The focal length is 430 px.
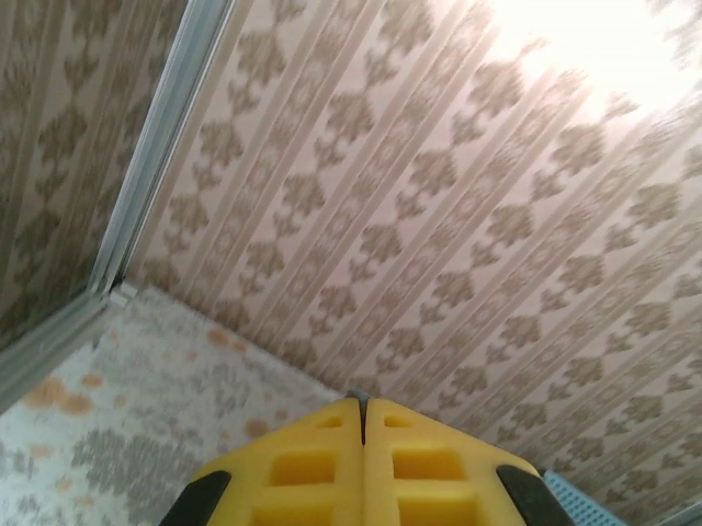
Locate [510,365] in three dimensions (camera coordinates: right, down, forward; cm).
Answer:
(27.4, 17.9, 74.8)

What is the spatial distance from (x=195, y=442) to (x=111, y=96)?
17.53 inches

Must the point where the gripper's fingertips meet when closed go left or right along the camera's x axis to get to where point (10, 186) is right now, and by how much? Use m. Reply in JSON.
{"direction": "left", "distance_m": 0.331}

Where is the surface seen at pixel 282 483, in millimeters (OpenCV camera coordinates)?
(-12, 38, 72)

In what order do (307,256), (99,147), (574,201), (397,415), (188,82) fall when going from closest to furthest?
1. (397,415)
2. (99,147)
3. (188,82)
4. (574,201)
5. (307,256)

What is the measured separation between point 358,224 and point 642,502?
2.698 feet

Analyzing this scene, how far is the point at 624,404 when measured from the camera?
0.76m

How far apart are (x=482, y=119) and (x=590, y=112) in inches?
5.42

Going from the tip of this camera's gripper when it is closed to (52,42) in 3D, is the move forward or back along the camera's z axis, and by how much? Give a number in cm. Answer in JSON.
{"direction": "forward", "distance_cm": 26.0}

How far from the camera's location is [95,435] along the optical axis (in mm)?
514

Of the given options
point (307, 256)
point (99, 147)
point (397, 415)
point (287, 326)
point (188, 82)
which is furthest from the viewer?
point (287, 326)

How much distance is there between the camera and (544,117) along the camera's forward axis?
56.1cm

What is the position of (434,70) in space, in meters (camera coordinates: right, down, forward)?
(0.104, -0.251, 0.551)

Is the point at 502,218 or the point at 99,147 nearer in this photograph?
the point at 99,147

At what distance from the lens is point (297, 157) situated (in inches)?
24.59

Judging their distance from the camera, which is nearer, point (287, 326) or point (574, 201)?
point (574, 201)

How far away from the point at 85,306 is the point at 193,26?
17.61 inches

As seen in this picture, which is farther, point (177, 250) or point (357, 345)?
point (357, 345)

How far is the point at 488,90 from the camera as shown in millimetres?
554

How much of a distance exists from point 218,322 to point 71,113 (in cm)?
43.9

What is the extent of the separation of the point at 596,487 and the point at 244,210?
0.87 metres

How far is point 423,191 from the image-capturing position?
62.6 cm

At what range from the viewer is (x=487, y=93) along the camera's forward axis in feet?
1.82

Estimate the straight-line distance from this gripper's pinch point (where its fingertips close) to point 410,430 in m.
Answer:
0.02

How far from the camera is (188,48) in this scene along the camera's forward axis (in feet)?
1.78

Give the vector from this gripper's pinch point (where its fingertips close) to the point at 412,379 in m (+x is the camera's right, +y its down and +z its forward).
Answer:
(0.105, 0.179, 0.693)

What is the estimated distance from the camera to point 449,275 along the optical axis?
68.4cm
